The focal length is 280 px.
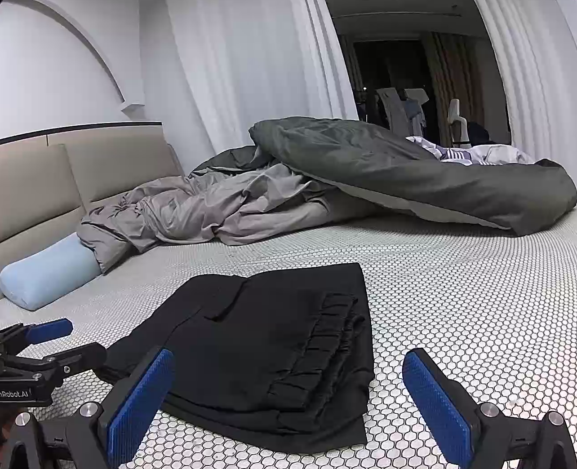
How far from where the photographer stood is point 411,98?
124.13 inches

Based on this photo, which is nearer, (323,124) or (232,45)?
(323,124)

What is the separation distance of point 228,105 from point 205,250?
1678 mm

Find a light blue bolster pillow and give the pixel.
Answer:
(47, 274)

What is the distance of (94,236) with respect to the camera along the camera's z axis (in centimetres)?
81.0

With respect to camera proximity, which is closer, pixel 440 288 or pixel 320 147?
pixel 440 288

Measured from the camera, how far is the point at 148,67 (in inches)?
75.40

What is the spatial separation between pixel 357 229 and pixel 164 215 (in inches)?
26.13

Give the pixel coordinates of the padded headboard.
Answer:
(6,198)

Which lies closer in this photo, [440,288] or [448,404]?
[448,404]

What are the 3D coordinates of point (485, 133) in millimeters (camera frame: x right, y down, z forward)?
(2310, -1290, 2530)

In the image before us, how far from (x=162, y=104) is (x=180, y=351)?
7.949 ft

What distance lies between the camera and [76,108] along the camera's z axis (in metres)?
1.32

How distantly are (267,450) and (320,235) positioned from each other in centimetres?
61.9

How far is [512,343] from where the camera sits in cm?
20.9

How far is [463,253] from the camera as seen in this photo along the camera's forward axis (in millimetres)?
437

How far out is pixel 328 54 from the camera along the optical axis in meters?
1.84

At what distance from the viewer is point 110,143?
152.2cm

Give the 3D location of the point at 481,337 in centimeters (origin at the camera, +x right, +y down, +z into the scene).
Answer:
(21.4, 10.6, 23.5)
